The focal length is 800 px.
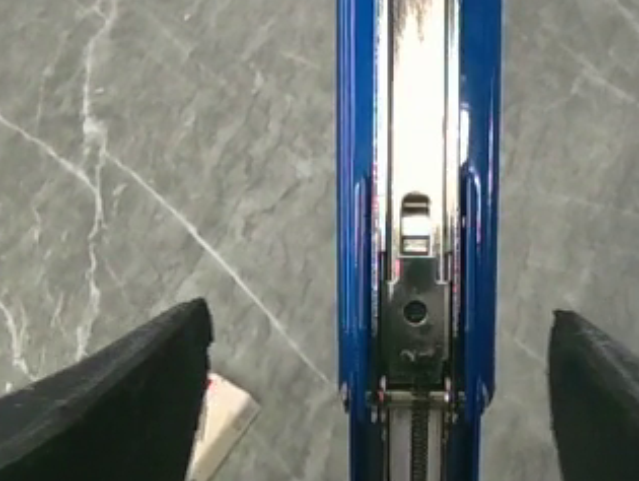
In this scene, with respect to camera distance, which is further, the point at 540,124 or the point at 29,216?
the point at 29,216

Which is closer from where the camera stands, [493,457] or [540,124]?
[493,457]

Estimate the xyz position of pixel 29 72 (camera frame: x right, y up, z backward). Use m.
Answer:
(-0.186, 0.109, -0.534)

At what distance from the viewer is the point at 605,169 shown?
0.41 metres

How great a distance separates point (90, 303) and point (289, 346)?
11.1 cm

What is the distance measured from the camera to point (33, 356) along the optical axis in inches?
16.29

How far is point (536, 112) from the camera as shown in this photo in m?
0.44

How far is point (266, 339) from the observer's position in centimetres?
39.2

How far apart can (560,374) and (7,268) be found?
14.83 inches

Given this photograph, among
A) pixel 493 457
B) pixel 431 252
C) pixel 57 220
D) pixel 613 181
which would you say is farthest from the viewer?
pixel 57 220

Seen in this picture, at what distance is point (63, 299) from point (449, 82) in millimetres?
334

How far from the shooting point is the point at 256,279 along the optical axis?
0.41m

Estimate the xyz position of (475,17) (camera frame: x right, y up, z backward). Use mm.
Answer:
(30, 42, -148)

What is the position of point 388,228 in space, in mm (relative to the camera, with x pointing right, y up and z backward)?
(12, 2, -140)

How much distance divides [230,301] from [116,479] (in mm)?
297

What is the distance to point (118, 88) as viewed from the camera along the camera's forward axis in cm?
51.0

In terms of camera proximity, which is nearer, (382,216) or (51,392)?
(51,392)

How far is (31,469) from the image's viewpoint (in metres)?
0.09

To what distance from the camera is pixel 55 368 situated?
40.7cm

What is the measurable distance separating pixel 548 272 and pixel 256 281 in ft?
0.48

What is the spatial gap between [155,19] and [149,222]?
0.17 meters

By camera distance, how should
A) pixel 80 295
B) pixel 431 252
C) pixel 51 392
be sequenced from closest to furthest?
pixel 51 392, pixel 431 252, pixel 80 295

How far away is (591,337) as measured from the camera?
12.3 centimetres
